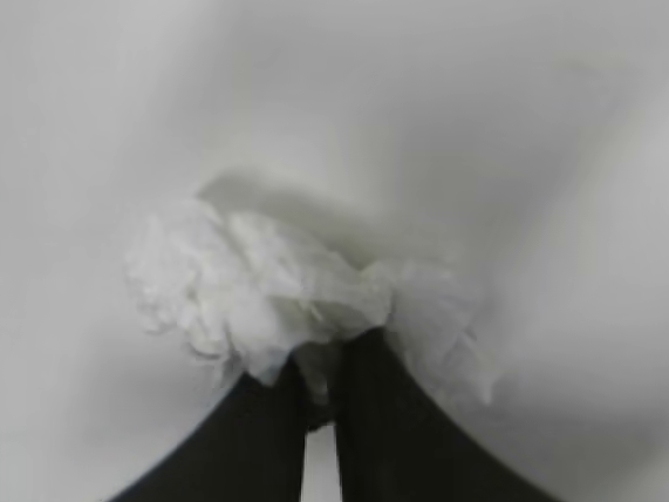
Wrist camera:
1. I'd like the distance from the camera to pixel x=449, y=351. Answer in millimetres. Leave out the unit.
117
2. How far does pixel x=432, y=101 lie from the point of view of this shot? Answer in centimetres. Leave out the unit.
9.7
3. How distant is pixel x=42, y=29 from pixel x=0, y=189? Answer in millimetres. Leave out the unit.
33
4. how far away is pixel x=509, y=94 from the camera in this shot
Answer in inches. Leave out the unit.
3.8
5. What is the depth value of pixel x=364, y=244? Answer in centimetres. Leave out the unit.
11.0
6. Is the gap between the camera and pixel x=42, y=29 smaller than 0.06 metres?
no
